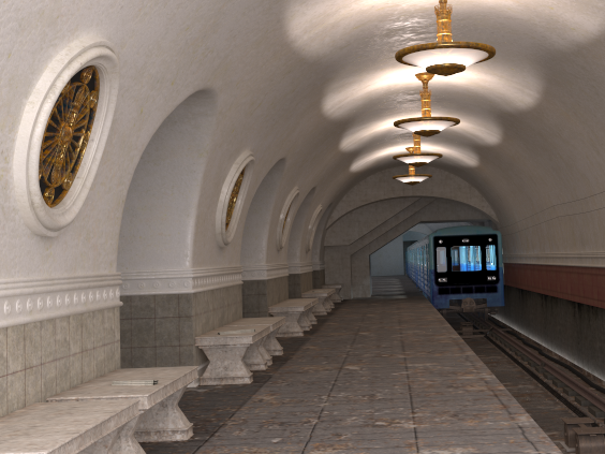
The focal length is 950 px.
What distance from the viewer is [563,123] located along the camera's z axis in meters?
14.0

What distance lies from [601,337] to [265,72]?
9010 millimetres

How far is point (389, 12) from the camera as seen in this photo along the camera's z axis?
10.3 meters

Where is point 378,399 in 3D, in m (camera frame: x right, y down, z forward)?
(0.68, 1.55, 8.57)

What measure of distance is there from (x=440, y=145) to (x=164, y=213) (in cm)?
1373

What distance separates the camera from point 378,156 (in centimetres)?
2421

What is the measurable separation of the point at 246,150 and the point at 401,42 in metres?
2.39

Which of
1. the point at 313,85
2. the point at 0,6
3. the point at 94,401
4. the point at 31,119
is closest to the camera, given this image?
the point at 0,6

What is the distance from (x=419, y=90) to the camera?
1561 cm

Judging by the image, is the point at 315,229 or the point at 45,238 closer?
the point at 45,238

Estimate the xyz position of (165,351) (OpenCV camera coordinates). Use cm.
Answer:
(-141, 129, 1017)

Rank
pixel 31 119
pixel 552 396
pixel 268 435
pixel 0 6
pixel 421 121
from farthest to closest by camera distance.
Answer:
1. pixel 552 396
2. pixel 421 121
3. pixel 268 435
4. pixel 31 119
5. pixel 0 6

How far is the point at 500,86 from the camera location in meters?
14.2

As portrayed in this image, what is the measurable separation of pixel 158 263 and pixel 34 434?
5610 millimetres

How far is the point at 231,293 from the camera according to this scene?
12585 millimetres

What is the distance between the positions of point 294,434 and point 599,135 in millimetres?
7608

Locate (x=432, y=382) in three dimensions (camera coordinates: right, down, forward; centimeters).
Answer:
(131, 156, 953)

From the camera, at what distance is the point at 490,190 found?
84.9 feet

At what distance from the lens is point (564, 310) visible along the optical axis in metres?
19.5

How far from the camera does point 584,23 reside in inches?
378

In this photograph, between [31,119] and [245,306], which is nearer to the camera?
[31,119]

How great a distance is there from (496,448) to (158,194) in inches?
202

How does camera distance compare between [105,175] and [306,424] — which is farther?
[306,424]
